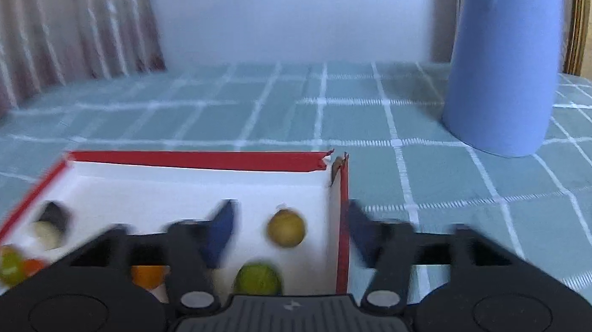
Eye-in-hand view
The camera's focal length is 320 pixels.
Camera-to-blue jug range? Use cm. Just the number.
26.1
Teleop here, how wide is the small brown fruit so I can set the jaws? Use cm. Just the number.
3.0
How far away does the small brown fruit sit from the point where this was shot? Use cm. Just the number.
21.8
